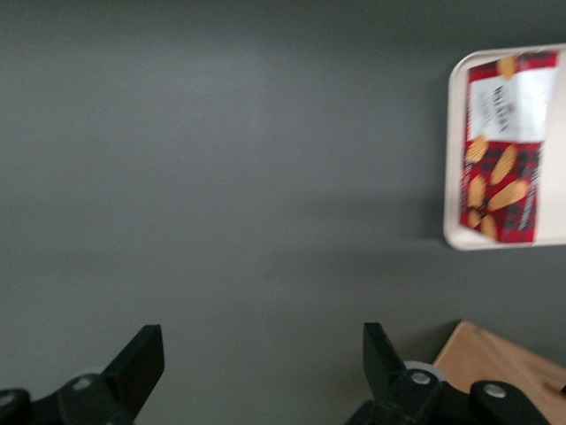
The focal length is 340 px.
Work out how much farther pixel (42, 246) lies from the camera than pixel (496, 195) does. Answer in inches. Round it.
Approximately 4 in.
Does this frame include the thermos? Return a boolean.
False
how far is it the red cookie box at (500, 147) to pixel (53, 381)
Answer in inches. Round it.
Approximately 30 in.
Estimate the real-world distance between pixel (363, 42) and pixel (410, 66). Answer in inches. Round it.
Approximately 3 in.
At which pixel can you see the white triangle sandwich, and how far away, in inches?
No white triangle sandwich in view.
